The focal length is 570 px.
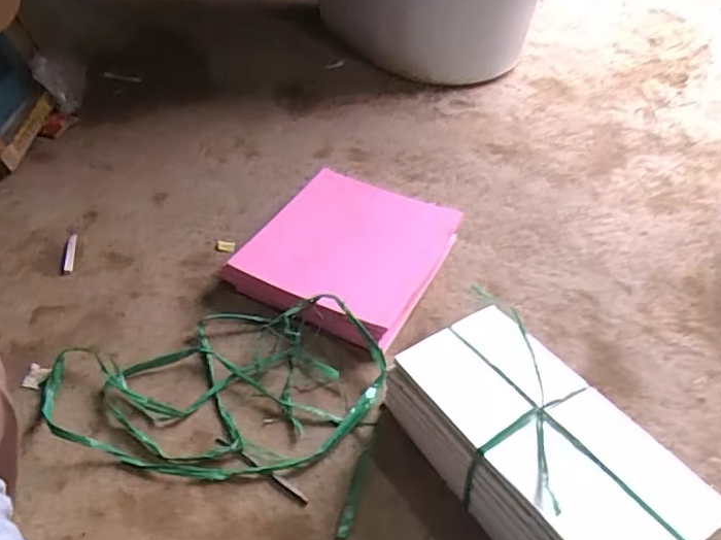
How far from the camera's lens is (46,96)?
1.10m

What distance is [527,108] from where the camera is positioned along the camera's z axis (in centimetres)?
135.4

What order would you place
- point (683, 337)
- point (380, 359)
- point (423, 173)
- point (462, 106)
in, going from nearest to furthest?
point (380, 359)
point (683, 337)
point (423, 173)
point (462, 106)

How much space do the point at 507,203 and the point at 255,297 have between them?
0.51m

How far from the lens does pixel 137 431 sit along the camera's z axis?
0.63 meters

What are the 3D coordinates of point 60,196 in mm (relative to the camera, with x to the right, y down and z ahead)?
(-504, -124, 912)

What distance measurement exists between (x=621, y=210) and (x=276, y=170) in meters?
0.62

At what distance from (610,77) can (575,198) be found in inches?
25.06

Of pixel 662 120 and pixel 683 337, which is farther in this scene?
pixel 662 120

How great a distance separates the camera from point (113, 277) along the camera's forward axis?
804 millimetres

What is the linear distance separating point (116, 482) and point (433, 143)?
87.5cm

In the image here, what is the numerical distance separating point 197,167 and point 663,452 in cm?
84.4

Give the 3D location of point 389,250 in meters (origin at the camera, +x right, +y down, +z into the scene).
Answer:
(0.040, -0.028, 0.840)

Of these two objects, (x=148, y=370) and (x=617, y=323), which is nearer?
(x=148, y=370)

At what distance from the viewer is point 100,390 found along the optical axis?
2.165 feet

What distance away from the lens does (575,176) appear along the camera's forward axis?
116.3 centimetres

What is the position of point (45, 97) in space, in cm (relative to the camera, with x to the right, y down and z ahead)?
(-63.9, -35.1, 110.3)

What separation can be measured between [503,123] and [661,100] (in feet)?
1.55

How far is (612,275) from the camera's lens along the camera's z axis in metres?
0.93

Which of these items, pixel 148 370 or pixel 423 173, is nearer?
pixel 148 370

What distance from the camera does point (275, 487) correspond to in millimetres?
609

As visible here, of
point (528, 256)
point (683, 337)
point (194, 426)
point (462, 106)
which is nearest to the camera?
point (194, 426)

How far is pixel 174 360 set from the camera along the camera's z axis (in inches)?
27.63
